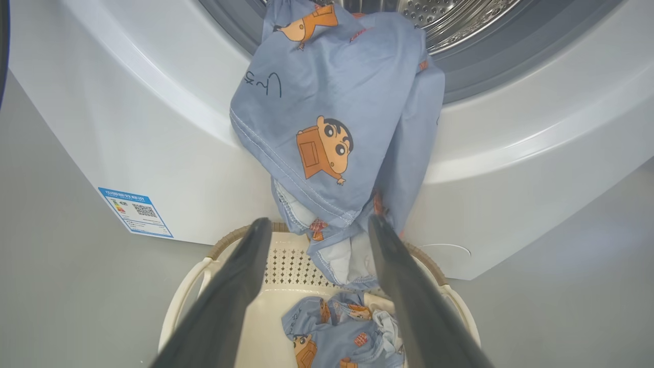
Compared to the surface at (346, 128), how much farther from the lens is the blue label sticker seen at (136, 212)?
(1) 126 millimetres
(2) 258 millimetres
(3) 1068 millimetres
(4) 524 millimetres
(1) 126 millimetres
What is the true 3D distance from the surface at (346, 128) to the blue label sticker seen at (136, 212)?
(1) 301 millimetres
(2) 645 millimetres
(1) 301 millimetres
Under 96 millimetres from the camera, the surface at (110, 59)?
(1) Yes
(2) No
(2) No
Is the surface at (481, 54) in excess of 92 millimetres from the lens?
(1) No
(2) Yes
(2) Yes
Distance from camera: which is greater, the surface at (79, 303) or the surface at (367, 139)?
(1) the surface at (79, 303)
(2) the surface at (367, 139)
(1) the surface at (79, 303)
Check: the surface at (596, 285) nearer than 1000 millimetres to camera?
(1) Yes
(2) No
(1) Yes
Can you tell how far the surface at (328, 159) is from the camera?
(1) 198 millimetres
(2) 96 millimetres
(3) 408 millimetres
(1) 198 millimetres
